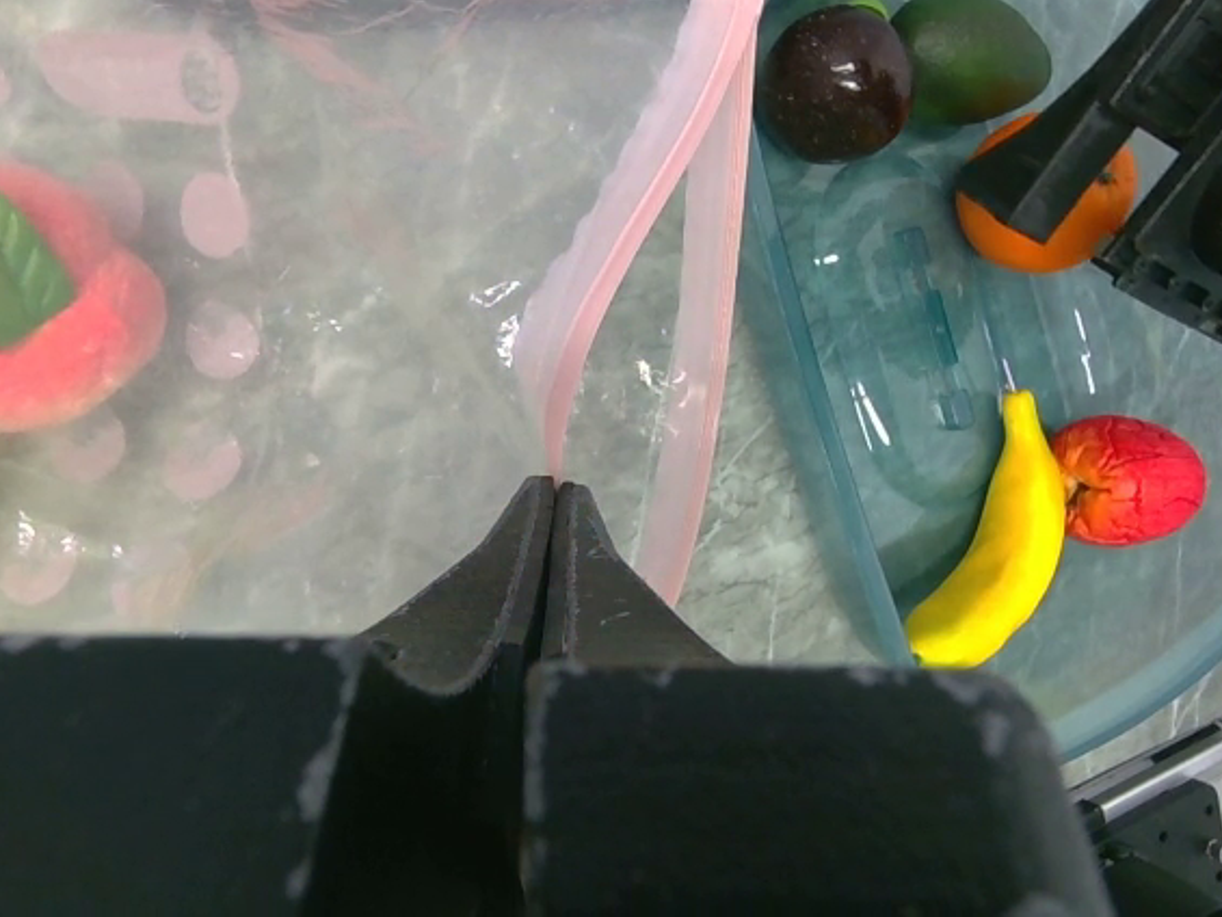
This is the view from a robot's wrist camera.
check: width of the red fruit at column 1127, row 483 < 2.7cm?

No.

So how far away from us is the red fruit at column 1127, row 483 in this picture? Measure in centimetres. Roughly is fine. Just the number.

40

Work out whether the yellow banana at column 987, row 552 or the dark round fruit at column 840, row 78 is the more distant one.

yellow banana

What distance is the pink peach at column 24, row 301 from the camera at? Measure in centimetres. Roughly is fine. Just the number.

25

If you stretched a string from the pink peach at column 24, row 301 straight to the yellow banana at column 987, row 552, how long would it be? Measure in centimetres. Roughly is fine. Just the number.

40

